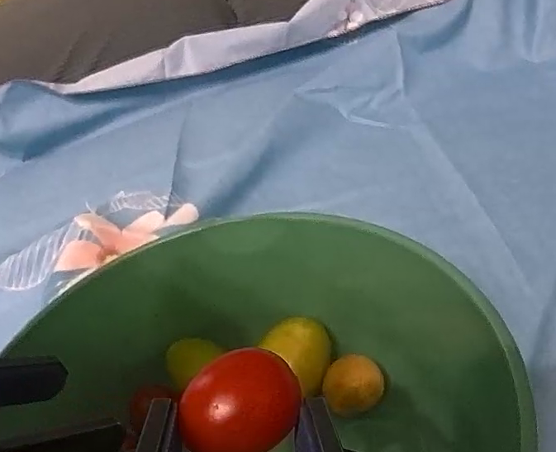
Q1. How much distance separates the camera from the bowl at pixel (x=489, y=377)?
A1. Roughly 0.142 m.

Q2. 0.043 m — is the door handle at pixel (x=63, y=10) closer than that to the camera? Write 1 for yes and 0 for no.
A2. I can't spot any door handle.

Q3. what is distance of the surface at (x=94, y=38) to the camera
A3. Looks like 0.563 m.

